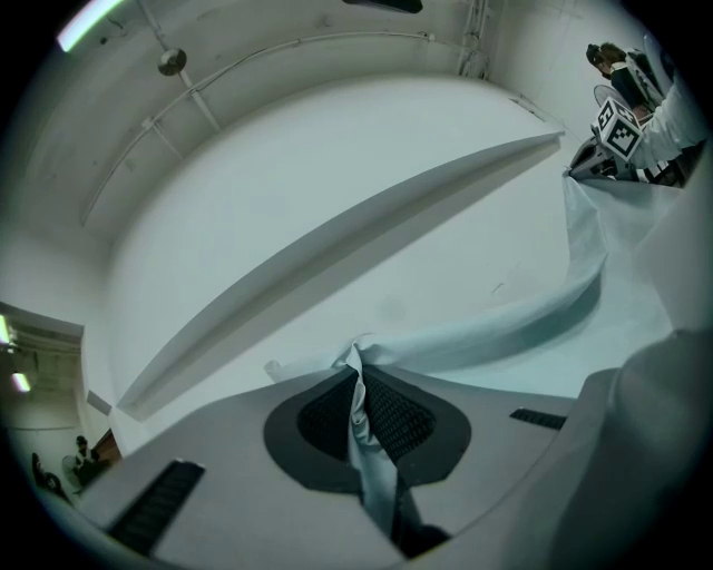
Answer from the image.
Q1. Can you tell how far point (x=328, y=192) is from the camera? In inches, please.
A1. 19.8 in

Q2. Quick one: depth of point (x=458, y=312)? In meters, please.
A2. 0.521 m

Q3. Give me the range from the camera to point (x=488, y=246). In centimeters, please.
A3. 57.6 cm

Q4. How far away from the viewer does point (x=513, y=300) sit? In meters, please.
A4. 0.511 m

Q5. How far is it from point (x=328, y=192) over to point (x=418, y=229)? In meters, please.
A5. 0.360 m

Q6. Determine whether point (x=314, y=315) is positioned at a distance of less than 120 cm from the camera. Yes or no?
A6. Yes

